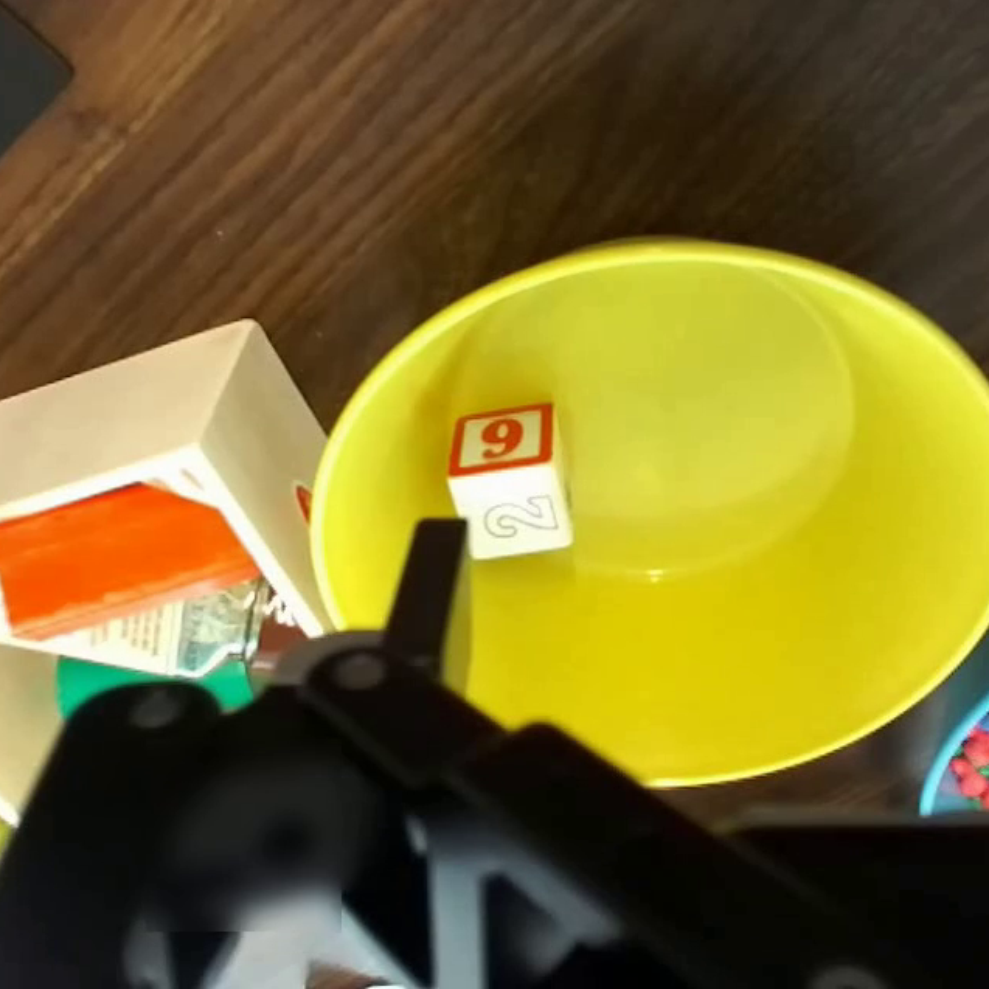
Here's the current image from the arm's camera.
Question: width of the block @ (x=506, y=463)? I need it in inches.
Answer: I'd say 1.2 in.

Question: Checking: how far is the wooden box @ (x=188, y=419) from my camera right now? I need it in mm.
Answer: I'd estimate 283 mm.

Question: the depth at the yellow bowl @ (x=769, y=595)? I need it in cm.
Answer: Looks like 35.5 cm.

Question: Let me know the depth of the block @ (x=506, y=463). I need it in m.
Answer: I'd estimate 0.307 m.

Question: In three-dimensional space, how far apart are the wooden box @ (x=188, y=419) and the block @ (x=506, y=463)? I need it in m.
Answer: 0.082 m

